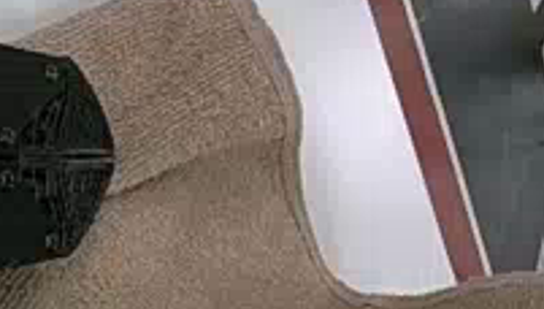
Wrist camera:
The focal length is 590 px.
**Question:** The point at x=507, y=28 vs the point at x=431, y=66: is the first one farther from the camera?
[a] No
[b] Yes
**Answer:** [b]

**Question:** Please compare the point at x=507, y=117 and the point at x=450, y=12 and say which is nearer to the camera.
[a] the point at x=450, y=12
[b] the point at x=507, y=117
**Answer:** [a]

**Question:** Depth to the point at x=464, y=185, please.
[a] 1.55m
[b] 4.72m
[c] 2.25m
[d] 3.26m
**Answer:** [d]

